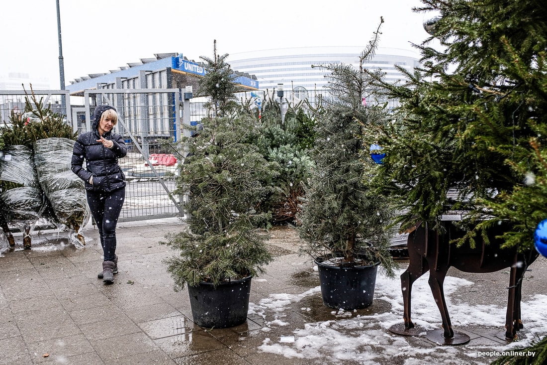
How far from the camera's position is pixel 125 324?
4.70 m

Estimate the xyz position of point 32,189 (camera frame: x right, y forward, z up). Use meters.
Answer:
(-3.87, 7.83, -0.12)

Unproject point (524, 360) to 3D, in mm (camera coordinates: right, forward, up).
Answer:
(1219, 2373, -864)

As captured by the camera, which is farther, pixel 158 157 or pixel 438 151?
pixel 158 157

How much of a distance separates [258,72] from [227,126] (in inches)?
758

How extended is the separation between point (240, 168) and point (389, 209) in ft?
5.21

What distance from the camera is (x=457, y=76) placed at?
2768 mm

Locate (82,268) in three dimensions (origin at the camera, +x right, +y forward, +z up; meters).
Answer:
(-2.64, 6.76, -1.18)

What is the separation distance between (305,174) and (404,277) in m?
5.05

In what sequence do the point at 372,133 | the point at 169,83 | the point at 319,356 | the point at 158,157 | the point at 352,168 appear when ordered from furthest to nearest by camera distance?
the point at 169,83
the point at 158,157
the point at 352,168
the point at 319,356
the point at 372,133

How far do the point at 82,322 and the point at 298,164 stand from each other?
5555 millimetres

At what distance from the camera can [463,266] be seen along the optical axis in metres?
4.23

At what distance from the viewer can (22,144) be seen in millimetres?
8055

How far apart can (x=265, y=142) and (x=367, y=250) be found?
200 inches

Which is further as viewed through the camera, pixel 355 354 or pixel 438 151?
pixel 355 354

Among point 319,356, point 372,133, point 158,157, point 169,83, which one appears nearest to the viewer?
point 372,133

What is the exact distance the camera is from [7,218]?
7.72m

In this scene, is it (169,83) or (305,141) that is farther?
(169,83)

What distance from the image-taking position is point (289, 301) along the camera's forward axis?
5.34m

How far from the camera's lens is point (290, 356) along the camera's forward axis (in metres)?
3.95

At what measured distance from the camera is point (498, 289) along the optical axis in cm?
570

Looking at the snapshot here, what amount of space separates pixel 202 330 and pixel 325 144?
2229mm

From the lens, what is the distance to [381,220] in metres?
5.10
